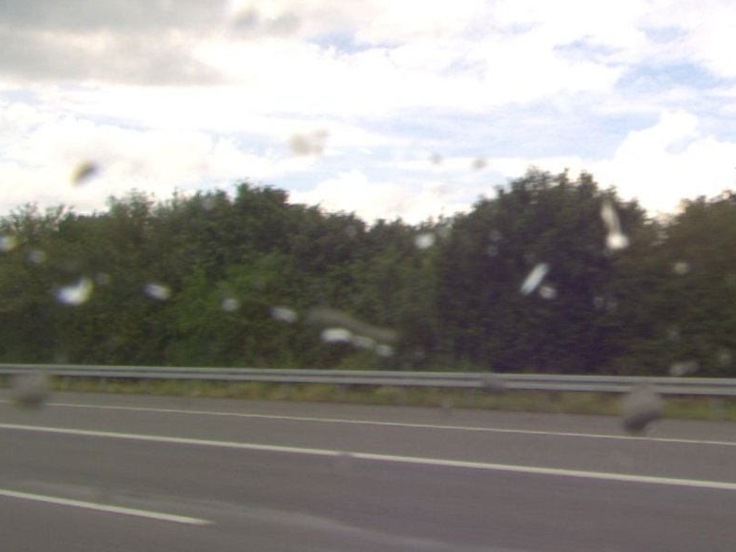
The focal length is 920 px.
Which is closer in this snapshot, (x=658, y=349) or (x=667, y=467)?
(x=667, y=467)

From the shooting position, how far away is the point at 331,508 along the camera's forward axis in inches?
327

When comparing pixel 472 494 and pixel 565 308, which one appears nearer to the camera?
pixel 472 494

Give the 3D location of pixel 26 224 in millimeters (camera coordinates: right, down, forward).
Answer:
(-17207, -2450, 51700)

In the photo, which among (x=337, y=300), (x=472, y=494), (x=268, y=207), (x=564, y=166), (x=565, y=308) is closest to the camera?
(x=472, y=494)

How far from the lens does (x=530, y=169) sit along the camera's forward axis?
32.0m

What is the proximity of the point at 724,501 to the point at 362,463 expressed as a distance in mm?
4665

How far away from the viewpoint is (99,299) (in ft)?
152

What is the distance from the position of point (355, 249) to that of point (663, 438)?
29.2m

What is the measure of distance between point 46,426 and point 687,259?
1814 centimetres

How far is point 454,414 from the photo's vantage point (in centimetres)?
1848

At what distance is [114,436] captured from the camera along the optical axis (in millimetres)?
15150

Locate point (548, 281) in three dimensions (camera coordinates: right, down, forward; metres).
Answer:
(5.92, 0.15, 29.75)

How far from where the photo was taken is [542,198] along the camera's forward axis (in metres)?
31.0

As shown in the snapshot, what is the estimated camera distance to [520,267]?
1184 inches

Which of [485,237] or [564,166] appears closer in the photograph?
[485,237]

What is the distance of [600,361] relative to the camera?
29898 millimetres

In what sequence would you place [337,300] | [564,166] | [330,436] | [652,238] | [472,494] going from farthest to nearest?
[337,300] → [564,166] → [652,238] → [330,436] → [472,494]

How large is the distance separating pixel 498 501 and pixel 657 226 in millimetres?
21862

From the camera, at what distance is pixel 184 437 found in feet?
47.4

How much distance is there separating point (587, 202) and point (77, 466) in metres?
22.8

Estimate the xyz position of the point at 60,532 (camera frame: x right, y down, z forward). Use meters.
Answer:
(-2.35, 1.94, 7.64)

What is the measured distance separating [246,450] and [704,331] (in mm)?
18701
